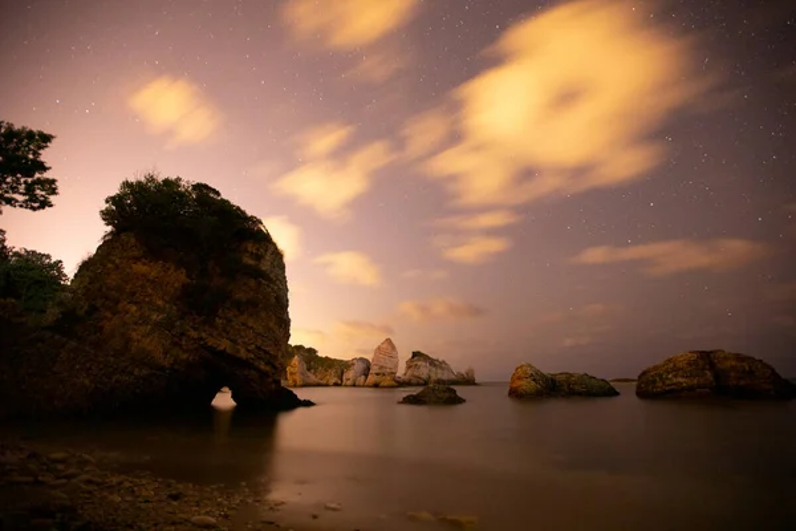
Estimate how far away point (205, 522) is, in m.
6.074
